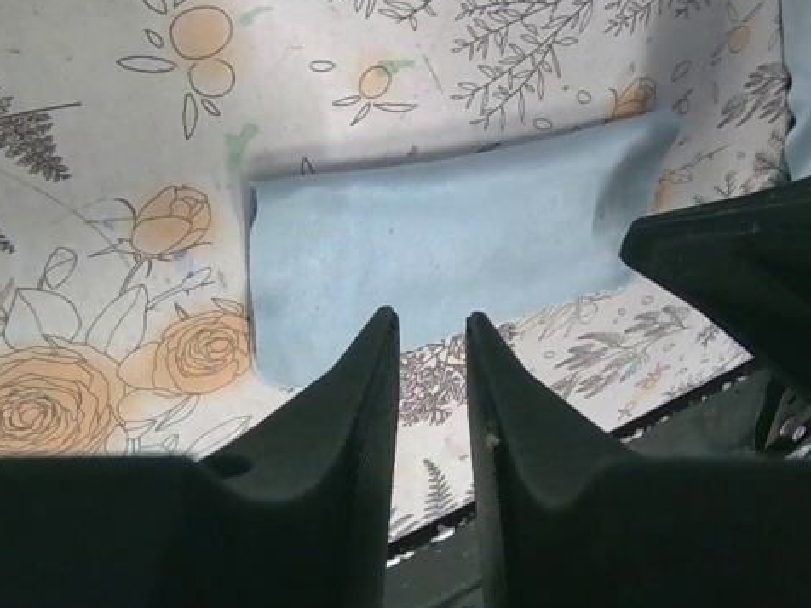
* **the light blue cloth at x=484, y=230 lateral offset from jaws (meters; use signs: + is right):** 0.014
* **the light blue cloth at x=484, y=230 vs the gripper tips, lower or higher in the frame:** higher
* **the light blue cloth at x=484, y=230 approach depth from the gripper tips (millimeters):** 58
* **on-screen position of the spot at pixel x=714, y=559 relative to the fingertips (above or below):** below
